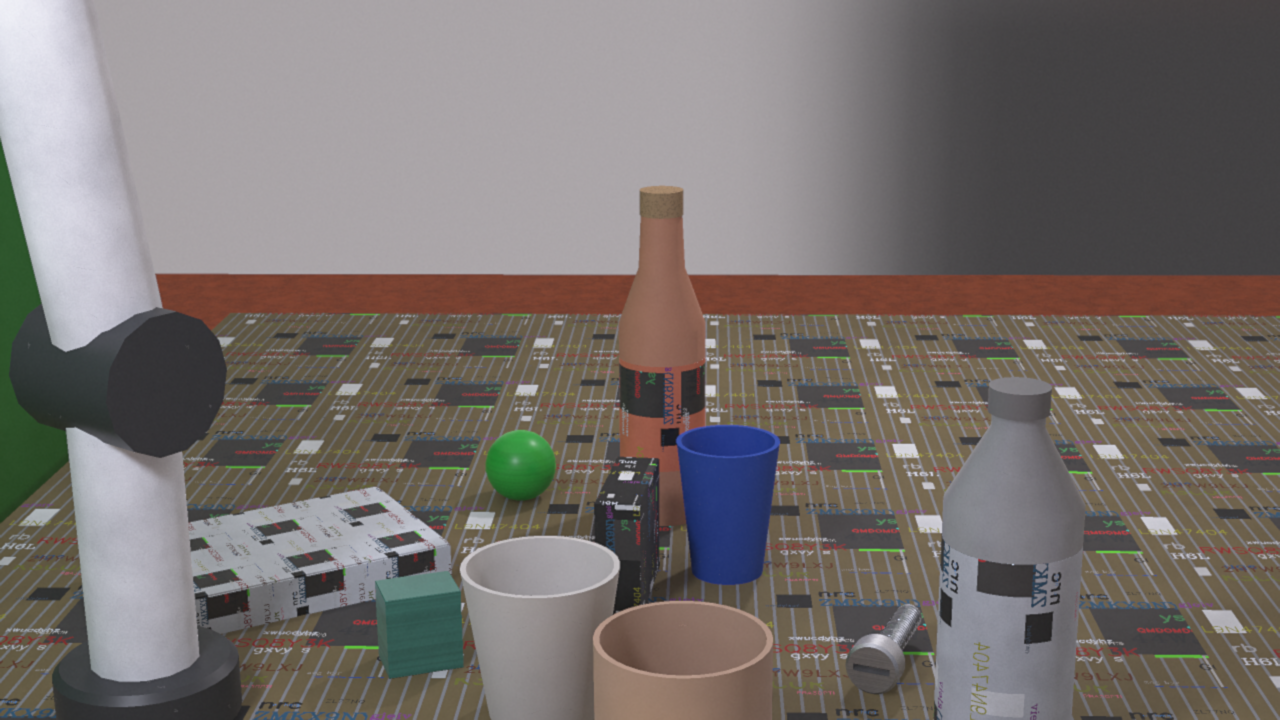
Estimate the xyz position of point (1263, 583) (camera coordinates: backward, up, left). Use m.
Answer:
(-1.087, -0.142, -0.396)

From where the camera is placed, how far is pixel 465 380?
153.5cm

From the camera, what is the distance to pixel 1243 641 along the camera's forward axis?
39.59 inches

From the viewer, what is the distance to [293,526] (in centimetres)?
112.3

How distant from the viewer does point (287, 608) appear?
1045 millimetres

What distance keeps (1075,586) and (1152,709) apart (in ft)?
0.437

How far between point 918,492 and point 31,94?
704mm

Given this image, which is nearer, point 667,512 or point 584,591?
point 584,591

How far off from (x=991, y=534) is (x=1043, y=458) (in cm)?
4.5

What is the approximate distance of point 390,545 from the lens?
3.576 ft

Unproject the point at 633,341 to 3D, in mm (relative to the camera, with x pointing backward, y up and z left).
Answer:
(-1161, 13, 4)

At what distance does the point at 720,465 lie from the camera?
105.9 cm

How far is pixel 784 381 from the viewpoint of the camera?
1524 millimetres

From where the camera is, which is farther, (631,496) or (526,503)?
(526,503)

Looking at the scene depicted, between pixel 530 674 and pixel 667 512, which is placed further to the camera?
pixel 667 512

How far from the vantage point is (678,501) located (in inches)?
46.71

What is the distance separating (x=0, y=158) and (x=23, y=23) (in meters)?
0.825
